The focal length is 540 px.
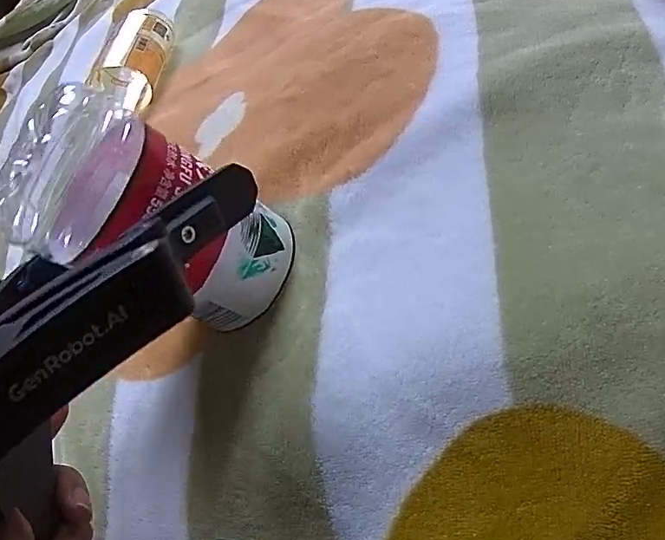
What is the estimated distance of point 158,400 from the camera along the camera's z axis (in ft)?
0.77

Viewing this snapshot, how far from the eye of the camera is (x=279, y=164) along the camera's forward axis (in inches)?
9.97

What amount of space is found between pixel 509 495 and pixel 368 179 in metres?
0.13

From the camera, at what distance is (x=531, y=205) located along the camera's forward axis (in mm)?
165

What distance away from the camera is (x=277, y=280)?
0.22 meters

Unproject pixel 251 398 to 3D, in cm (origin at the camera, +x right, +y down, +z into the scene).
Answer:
(-3.2, 4.8, 20.1)

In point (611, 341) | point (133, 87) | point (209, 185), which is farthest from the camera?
point (133, 87)

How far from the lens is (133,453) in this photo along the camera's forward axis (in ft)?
0.76

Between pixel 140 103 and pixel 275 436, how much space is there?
0.31 metres

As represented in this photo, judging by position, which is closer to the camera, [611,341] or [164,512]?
[611,341]

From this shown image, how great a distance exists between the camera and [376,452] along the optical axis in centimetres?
16.1

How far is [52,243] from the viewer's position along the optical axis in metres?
0.17

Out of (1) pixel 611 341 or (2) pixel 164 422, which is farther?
(2) pixel 164 422

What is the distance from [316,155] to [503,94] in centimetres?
8.6

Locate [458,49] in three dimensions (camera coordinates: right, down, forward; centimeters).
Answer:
(5.0, -10.2, 22.3)

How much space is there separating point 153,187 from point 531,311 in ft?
0.43

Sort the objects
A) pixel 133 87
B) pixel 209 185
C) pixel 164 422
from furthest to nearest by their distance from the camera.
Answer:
pixel 133 87, pixel 164 422, pixel 209 185

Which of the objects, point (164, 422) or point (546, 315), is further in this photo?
point (164, 422)

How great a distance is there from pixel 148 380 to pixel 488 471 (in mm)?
172

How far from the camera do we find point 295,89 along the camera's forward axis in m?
0.28

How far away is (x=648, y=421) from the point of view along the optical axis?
11.6 cm

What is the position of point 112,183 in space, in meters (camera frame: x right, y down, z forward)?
(-0.074, -0.032, 0.166)
